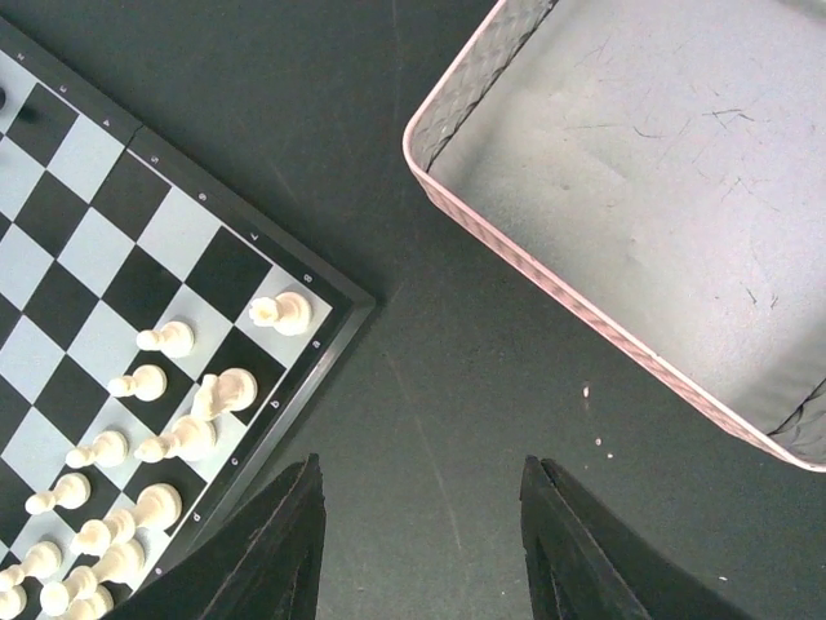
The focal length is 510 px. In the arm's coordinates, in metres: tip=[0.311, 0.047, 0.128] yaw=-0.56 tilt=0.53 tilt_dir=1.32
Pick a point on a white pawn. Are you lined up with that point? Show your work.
White pawn: at (147, 381)
Where the gripper would land: (471, 405)
Error right in the image ≈ -0.141 m
Error up in the image ≈ 0.010 m
Image right, in the arm's axes = (cos(yaw), sin(yaw)) = (cos(-0.56), sin(-0.56)) = (0.847, -0.531)
Image up, in the arm's axes = (-sin(yaw), cos(yaw)) = (0.531, 0.847)
Move = error right × image right + error up × image up = -0.141 × (0.847, -0.531) + 0.010 × (0.531, 0.847) = (-0.114, 0.083) m
Goal = tip + move = (0.311, 0.047) + (-0.114, 0.083) = (0.197, 0.130) m
Distance to move = √((-0.114)² + 0.083²) = 0.141 m
Lined up (within 0.02 m)? 0.141 ≥ 0.02, so no
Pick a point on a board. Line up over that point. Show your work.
Board: at (124, 239)
Where the gripper would land: (471, 405)
Error right in the image ≈ -0.158 m
Error up in the image ≈ 0.075 m
Image right, in the arm's axes = (cos(yaw), sin(yaw)) = (cos(-0.56), sin(-0.56)) = (0.847, -0.531)
Image up, in the arm's axes = (-sin(yaw), cos(yaw)) = (0.531, 0.847)
Move = error right × image right + error up × image up = -0.158 × (0.847, -0.531) + 0.075 × (0.531, 0.847) = (-0.094, 0.147) m
Goal = tip + move = (0.311, 0.047) + (-0.094, 0.147) = (0.217, 0.194) m
Distance to move = √((-0.094)² + 0.147²) = 0.174 m
Already lined up (within 0.02 m)? 0.174 ≥ 0.02, so no
